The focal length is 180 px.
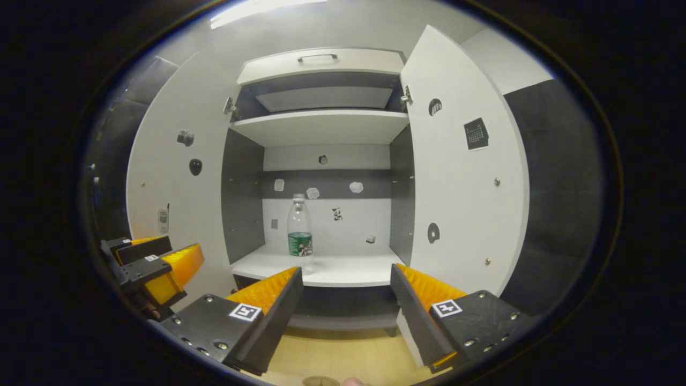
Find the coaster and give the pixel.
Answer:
(320, 381)

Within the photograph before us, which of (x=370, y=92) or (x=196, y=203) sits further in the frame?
(x=370, y=92)

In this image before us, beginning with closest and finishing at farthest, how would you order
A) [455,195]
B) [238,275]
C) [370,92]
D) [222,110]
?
[455,195] → [222,110] → [238,275] → [370,92]

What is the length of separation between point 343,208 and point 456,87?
1.724 ft

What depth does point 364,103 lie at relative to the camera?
0.555 metres

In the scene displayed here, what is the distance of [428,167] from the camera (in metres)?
0.286

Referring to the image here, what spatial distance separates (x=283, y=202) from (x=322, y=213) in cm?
14.7

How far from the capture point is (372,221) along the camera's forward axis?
603 millimetres

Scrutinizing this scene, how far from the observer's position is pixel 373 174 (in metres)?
0.608

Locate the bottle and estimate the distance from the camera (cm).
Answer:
(299,233), 37.7 cm

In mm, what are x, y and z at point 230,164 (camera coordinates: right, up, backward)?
(-300, 98, -378)

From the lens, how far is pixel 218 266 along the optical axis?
0.287 m

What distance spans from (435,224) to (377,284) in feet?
0.672

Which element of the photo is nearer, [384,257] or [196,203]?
[196,203]

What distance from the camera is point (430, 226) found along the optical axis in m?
0.278

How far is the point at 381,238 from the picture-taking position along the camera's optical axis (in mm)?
603

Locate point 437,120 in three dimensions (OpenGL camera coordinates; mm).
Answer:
(160, 148, -230)

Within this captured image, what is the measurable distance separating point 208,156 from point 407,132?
0.502 meters

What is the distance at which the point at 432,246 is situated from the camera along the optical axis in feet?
0.864
